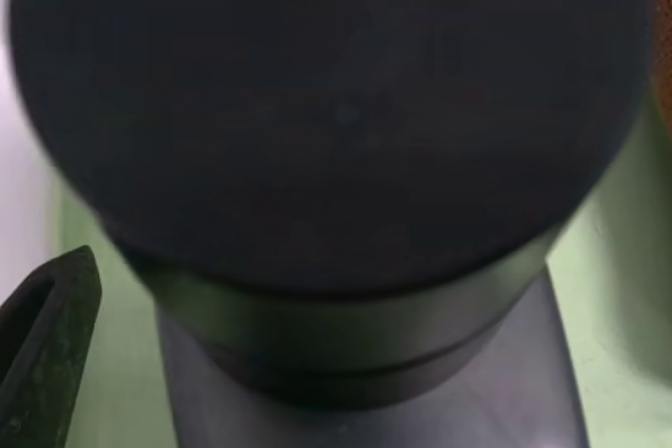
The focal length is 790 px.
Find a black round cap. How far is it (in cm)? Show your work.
Location: (332, 32)
Edge pixels: (16, 75), (646, 75)
Apparent span = 646 - 16 = 630 px
Actual span: about 2.9 cm
Depth = focal length * actual span / apparent span = 790 * 2.9 / 630 = 3.6 cm
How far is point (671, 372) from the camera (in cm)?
17.0
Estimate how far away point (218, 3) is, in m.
0.037
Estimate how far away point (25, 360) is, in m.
0.094
